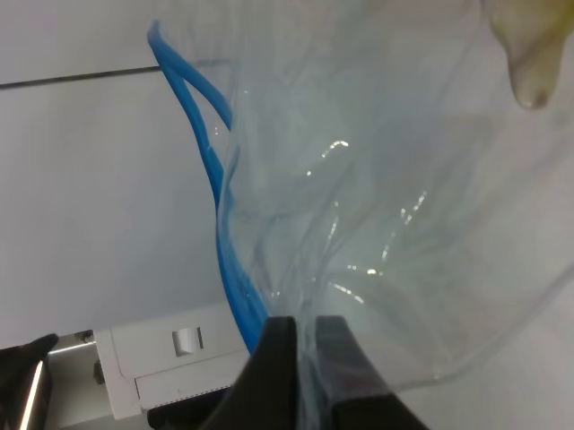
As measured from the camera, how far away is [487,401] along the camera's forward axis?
31.1 cm

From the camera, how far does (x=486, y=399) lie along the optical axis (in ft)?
1.023

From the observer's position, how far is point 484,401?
312 millimetres

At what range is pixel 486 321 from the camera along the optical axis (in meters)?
0.302

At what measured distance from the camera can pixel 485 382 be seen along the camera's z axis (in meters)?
0.312
